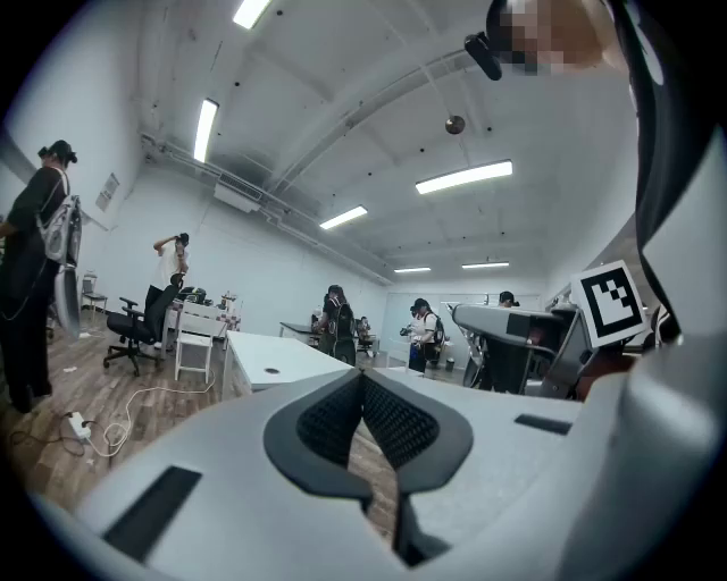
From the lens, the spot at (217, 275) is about 9.4 ft away.
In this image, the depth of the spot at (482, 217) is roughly 10.9 ft.
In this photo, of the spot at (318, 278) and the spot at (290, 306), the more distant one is the spot at (318, 278).
